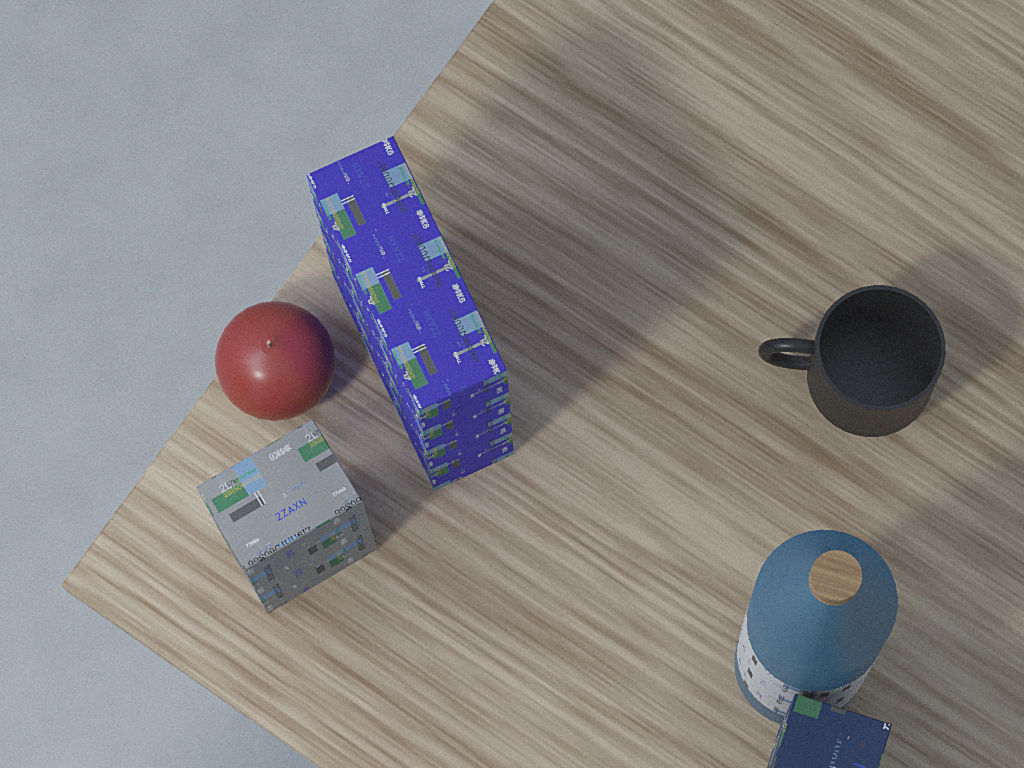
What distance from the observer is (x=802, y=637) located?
6.056ft

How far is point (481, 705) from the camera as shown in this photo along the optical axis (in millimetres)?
2096

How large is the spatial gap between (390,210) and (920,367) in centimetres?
42.6

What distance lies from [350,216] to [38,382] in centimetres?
105.7

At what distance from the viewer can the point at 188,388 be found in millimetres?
2932

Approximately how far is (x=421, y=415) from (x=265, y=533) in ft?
0.438

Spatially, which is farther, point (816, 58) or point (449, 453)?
point (816, 58)

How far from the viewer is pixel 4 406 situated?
2.931 metres

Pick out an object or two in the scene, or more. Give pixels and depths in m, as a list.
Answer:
- mug (868, 360): 2.149 m
- bottle (814, 622): 1.832 m

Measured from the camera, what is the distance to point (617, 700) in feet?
6.875

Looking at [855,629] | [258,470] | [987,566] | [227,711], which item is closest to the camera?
[855,629]

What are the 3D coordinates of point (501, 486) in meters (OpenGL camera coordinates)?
(-0.007, -0.071, -2.135)

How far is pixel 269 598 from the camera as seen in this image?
2.075m

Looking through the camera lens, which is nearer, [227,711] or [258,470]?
[258,470]

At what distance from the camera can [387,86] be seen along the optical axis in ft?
9.863

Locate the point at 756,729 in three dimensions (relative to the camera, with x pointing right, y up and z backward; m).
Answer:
(0.166, -0.235, -2.089)

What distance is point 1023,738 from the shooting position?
2.084 m

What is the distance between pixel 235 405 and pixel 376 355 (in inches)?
4.26
